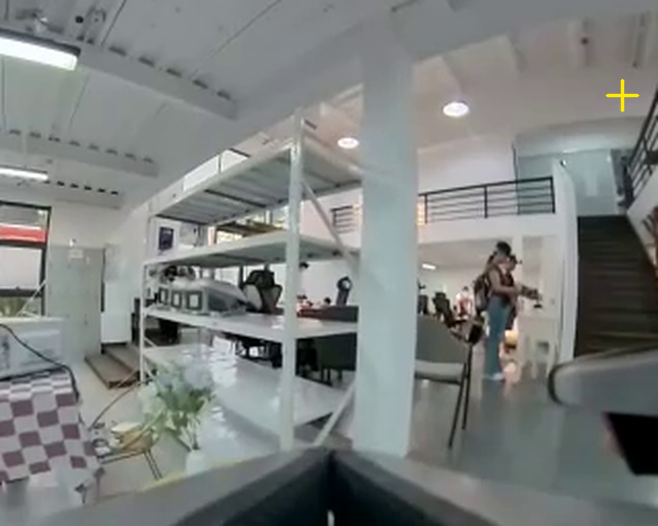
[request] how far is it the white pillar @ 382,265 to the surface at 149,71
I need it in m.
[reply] 2.2 meters
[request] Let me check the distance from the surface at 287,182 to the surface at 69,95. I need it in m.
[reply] 2.3 meters
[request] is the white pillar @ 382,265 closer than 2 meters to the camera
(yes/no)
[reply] yes
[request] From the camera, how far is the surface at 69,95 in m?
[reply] 2.2 meters
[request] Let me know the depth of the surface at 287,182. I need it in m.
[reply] 1.8 meters
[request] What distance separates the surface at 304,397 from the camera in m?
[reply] 1.6 meters
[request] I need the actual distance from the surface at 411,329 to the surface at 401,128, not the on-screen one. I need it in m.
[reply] 1.0 meters
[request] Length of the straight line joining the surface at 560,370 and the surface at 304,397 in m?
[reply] 1.7 meters
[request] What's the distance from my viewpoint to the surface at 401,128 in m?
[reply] 1.6 meters
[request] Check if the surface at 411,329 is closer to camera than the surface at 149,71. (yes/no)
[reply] yes
